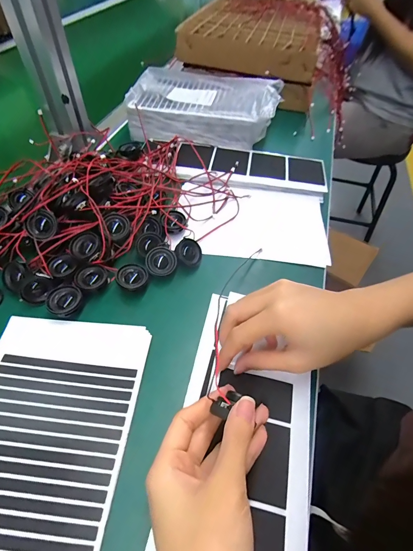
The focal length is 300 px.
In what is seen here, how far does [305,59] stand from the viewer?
0.49 m

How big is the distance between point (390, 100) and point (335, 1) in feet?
2.12

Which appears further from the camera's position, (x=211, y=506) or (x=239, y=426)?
(x=239, y=426)

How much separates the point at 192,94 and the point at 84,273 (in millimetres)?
352

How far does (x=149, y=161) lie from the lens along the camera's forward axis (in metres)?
0.40

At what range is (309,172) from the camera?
0.45 m

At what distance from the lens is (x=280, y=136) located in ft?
1.66

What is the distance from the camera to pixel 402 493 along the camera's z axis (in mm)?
250

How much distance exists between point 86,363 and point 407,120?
1111mm

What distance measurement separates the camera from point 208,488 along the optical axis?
0.15 m

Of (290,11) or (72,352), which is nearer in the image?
(72,352)

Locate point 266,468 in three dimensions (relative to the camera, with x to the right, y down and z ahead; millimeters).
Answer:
(43, 137, 213)

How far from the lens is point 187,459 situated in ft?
0.59

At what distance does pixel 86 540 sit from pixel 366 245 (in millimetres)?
953

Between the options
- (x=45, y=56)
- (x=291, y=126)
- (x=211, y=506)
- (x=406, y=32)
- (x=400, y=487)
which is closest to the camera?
(x=211, y=506)

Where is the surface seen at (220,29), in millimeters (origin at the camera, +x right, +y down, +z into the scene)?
(26, -458, 560)

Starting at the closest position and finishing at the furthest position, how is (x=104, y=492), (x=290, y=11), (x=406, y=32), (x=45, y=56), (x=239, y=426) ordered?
1. (x=239, y=426)
2. (x=104, y=492)
3. (x=45, y=56)
4. (x=290, y=11)
5. (x=406, y=32)

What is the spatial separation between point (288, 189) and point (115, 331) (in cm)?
28.8

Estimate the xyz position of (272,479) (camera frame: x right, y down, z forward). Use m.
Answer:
(0.046, 0.142, 0.209)

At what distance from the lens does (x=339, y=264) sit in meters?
0.94

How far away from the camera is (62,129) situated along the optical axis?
15.78 inches
